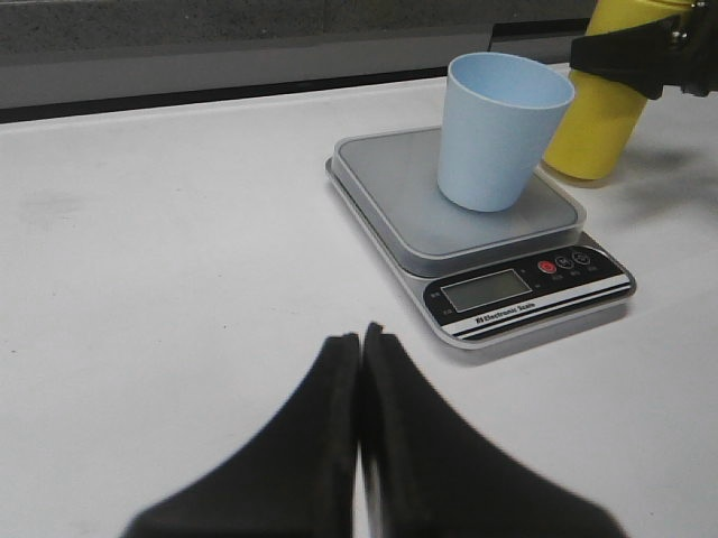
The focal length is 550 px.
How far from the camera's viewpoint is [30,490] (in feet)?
0.797

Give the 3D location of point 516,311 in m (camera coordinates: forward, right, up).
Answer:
(0.328, 0.093, -0.040)

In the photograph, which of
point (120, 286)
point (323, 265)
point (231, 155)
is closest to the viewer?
point (120, 286)

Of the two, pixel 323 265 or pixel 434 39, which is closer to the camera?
pixel 323 265

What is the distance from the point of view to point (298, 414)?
0.085 meters

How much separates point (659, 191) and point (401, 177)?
0.816 ft

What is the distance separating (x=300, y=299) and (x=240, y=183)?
0.437 ft

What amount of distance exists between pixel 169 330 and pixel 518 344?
20.6 centimetres

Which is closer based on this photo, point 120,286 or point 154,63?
point 120,286

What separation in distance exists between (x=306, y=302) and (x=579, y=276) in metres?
0.175

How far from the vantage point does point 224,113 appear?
0.514 m

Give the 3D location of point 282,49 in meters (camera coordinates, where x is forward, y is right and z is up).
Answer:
(0.534, -0.075, 0.188)

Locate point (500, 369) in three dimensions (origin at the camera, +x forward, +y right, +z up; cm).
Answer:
(31.9, 8.2, -7.2)

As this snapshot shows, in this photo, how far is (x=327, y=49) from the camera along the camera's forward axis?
55.6cm

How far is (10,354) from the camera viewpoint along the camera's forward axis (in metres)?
0.294

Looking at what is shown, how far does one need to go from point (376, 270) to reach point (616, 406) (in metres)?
0.163

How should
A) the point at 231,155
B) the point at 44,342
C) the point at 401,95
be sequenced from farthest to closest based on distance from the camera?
the point at 401,95 → the point at 231,155 → the point at 44,342

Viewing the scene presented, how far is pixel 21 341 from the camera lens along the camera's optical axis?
30.1 centimetres

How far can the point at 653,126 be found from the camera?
1.911ft

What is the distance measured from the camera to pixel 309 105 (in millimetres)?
541

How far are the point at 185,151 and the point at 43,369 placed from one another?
0.222 meters

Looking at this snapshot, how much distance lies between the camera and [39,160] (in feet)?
1.401
